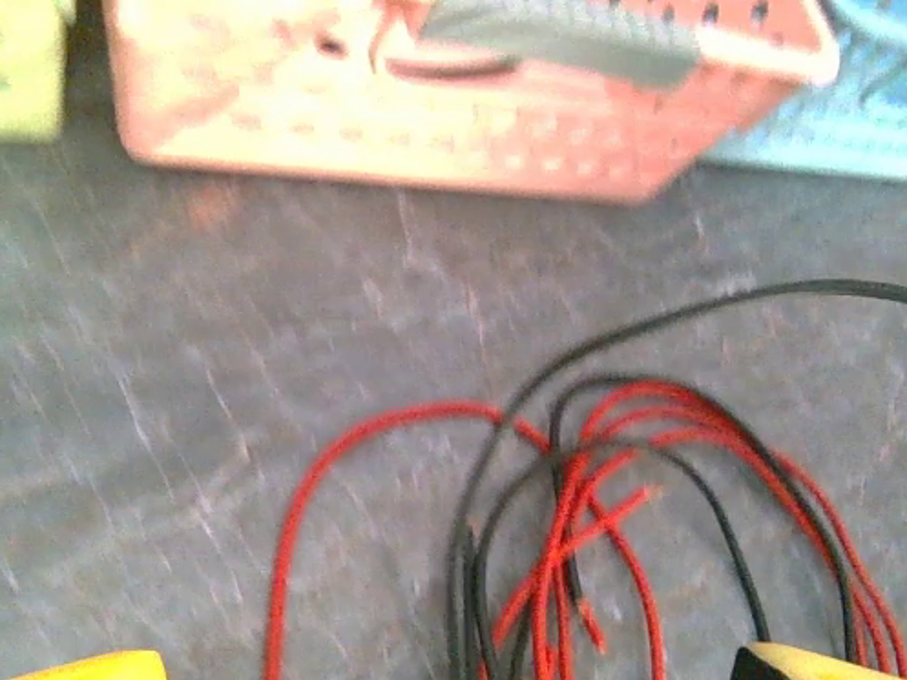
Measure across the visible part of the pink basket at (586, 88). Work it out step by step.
True size ≈ 19.7 cm
Edges: (115, 90), (794, 90)
Apparent size = 794 − 115 = 679 px
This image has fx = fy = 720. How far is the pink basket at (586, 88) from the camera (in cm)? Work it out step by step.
Distance from the camera = focal length × true size / apparent size = 720 × 19.7 / 679 = 20.9 cm
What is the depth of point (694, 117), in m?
0.229
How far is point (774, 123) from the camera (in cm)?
28.8
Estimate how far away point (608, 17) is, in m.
0.172
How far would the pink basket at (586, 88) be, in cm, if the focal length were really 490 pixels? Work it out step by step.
Distance from the camera = focal length × true size / apparent size = 490 × 19.7 / 679 = 14.2 cm
